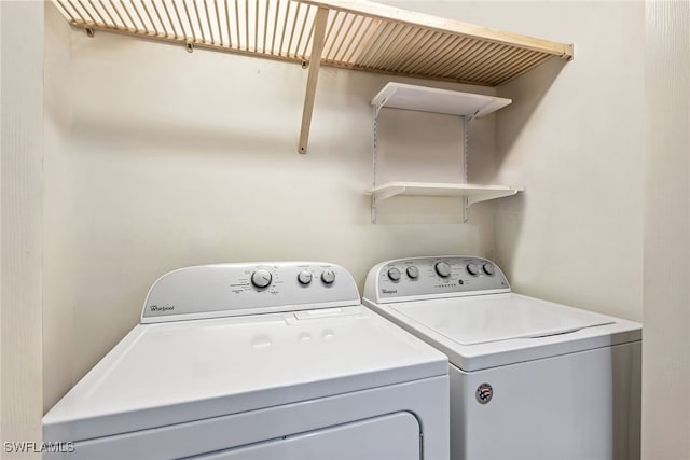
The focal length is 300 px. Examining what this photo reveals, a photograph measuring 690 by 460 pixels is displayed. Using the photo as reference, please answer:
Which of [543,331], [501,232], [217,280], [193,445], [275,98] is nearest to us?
[193,445]

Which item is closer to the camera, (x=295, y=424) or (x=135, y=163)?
(x=295, y=424)

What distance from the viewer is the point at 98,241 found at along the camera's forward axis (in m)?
1.10

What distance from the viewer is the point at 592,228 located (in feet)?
3.64

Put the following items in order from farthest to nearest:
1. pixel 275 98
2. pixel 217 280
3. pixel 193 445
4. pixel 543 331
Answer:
pixel 275 98 → pixel 217 280 → pixel 543 331 → pixel 193 445

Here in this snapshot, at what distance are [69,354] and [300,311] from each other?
0.81 m

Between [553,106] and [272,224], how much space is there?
4.18 feet

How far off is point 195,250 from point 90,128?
0.56m

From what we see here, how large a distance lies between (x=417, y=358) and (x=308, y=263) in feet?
2.02

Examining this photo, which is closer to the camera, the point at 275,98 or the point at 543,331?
the point at 543,331

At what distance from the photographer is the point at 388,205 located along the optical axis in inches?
56.8

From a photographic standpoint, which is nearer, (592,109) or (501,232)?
(592,109)

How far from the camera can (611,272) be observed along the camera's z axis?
1053 millimetres

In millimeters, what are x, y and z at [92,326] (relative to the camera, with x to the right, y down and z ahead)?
(-909, 349, 1095)

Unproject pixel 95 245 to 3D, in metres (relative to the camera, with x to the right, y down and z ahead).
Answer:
(-0.90, 0.05, 1.09)

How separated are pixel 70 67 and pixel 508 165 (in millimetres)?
1837

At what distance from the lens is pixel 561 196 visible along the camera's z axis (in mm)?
1227

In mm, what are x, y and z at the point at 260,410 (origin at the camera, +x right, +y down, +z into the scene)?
(-151, 322, 542)

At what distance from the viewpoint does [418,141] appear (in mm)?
1492

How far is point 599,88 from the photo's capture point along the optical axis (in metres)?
1.08

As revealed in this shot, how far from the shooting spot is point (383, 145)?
4.72 feet

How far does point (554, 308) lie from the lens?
3.75 ft

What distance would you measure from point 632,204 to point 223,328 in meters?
1.36
